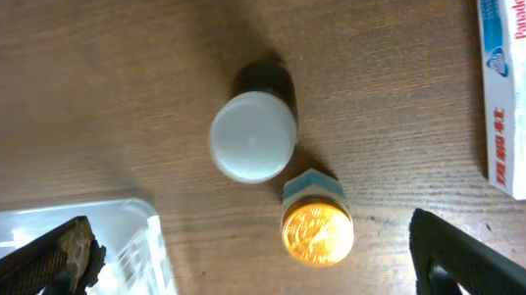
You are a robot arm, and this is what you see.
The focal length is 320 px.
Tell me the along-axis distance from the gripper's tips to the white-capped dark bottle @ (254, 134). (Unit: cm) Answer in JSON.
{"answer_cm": 2.7}
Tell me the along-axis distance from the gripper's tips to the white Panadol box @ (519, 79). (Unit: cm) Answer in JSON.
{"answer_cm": 9.1}
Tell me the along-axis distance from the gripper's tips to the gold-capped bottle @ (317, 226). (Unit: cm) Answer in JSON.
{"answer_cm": 6.5}
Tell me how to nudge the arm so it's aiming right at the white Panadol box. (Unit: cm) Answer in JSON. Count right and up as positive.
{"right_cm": 15.0, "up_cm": 1.9}
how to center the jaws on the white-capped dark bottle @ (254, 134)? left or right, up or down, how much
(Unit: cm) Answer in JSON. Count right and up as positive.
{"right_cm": 0.6, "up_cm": 1.9}
